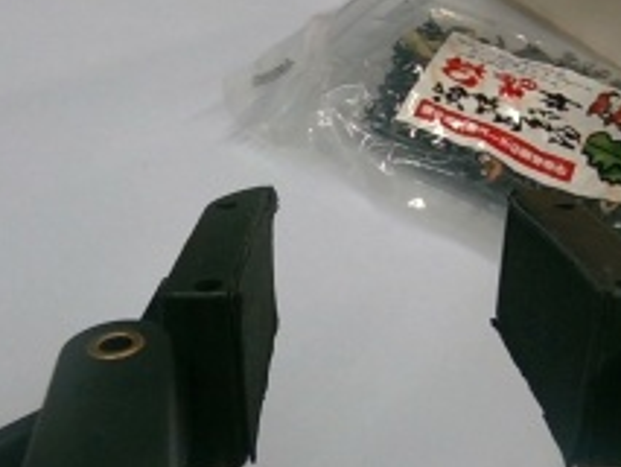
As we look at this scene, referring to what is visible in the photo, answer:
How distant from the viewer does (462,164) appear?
0.28 meters

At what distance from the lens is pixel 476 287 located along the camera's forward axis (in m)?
0.26

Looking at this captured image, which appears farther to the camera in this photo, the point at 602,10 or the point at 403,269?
the point at 602,10

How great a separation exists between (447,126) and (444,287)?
8.3 centimetres

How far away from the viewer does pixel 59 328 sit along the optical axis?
0.705 feet

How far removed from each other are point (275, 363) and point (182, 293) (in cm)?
14.2

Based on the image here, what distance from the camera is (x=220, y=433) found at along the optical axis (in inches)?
3.41

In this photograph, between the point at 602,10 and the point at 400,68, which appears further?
the point at 602,10

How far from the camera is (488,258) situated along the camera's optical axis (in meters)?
0.27

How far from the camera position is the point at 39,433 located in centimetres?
6.4

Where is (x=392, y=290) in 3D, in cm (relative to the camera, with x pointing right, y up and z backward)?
(3.3, -2.3, -24.9)

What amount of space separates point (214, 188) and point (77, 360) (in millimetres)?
200

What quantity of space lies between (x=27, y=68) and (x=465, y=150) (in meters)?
0.21

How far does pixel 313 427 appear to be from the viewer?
204 mm

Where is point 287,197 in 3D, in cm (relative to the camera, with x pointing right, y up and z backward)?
(-0.9, 1.5, -27.6)

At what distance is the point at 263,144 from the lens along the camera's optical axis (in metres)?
0.30

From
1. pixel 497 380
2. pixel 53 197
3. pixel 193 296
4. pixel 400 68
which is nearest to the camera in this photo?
pixel 193 296

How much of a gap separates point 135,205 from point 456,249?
0.13m

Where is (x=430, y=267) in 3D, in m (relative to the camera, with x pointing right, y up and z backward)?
(0.050, -0.014, -0.262)

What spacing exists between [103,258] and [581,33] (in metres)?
0.33

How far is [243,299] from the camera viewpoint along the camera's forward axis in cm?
8.4

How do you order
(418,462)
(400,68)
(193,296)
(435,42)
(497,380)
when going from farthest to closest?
(435,42) → (400,68) → (497,380) → (418,462) → (193,296)

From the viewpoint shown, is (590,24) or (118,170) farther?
(590,24)
